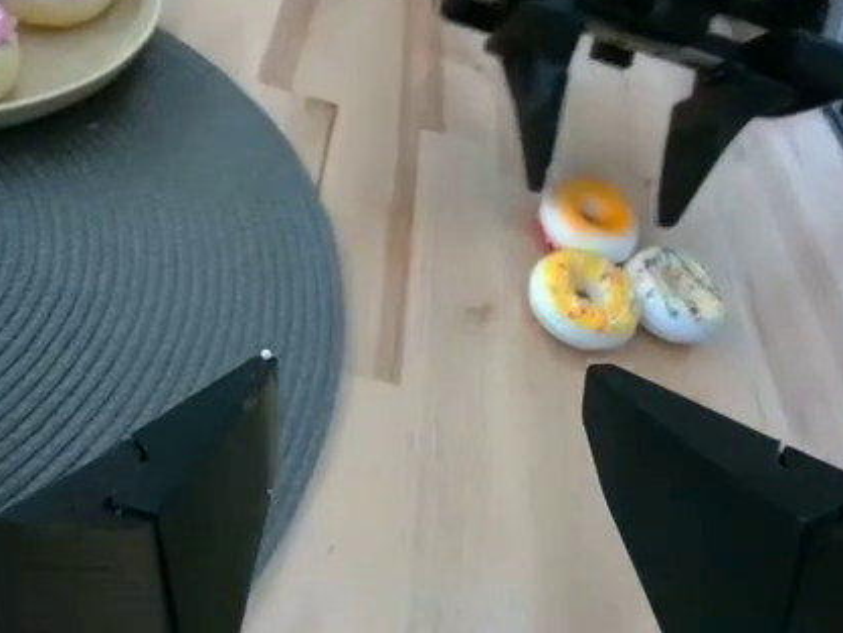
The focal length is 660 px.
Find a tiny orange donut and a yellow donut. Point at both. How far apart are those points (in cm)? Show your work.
Tiny orange donut: pixel (585, 211), depth: about 31.4 cm
Yellow donut: pixel (585, 306), depth: about 26.8 cm
Gap across the image: about 4.6 cm
Depth gap = 31.4 - 26.8 = 4.6 cm
Total distance = sqrt(gap across the image^2 + depth gap^2) = sqrt(4.6^2 + 4.6^2) = 6.5 cm
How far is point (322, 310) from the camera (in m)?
0.251
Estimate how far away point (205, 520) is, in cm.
7.0
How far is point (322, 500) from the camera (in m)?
0.207
